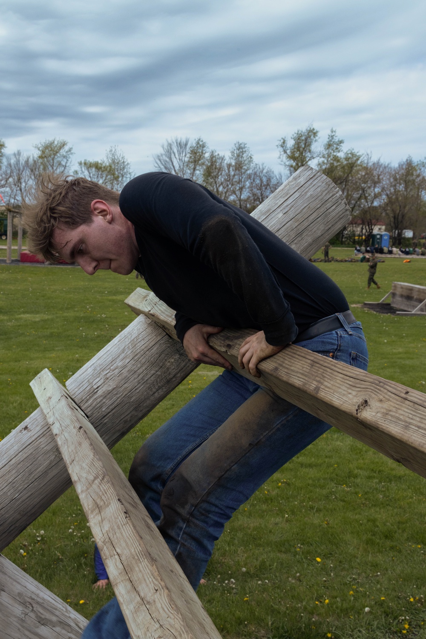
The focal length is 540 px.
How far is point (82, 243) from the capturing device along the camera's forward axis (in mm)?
2107

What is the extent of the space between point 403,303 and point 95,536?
17967mm

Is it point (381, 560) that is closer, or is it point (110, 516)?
point (110, 516)

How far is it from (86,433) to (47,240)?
0.80 metres

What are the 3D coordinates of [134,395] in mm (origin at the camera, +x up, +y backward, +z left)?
(-348, -2461, 356)

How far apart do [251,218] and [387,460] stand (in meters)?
5.20

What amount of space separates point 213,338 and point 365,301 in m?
18.4

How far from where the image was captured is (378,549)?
4410mm

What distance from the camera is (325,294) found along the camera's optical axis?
6.89 ft

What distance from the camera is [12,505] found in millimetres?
2281

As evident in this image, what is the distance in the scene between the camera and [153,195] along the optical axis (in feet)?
5.91

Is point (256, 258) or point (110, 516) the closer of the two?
point (110, 516)

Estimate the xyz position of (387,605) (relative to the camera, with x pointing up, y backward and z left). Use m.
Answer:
(-1.92, -3.63, -1.17)

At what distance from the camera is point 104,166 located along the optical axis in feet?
180

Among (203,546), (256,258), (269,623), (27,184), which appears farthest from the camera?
(269,623)

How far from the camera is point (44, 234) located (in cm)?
208

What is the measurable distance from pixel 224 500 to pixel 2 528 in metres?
1.00

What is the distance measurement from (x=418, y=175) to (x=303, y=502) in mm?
66164

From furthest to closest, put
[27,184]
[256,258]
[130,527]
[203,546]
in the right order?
1. [27,184]
2. [203,546]
3. [256,258]
4. [130,527]

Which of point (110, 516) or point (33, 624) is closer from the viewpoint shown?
point (110, 516)

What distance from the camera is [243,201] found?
2028 inches

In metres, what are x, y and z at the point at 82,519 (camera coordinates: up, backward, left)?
(-1.85, -5.00, 1.21)

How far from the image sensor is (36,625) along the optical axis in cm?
221
